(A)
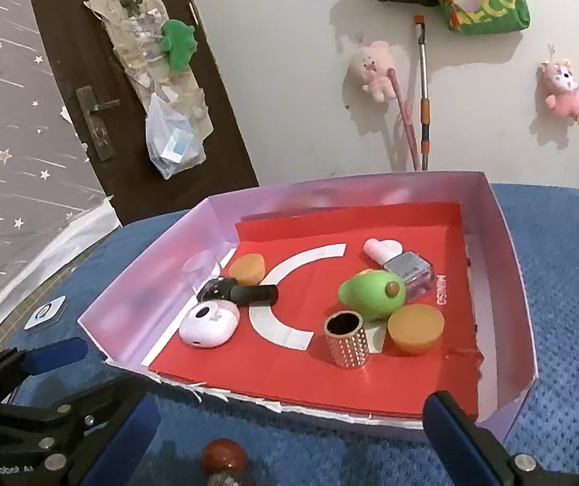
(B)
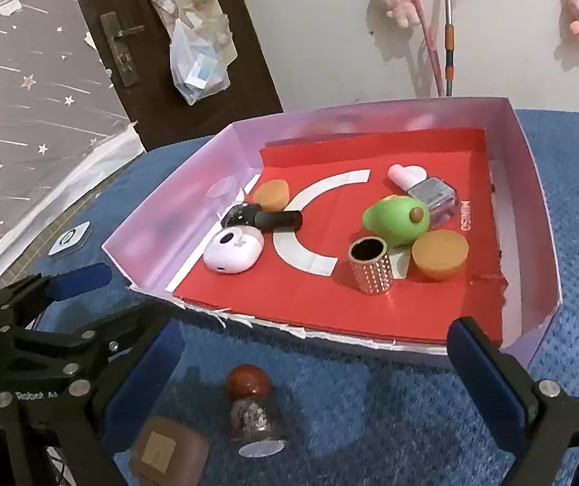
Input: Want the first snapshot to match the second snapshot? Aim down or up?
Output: down
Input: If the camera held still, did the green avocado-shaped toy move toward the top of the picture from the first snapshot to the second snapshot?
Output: yes
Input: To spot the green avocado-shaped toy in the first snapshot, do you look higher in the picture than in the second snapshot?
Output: no
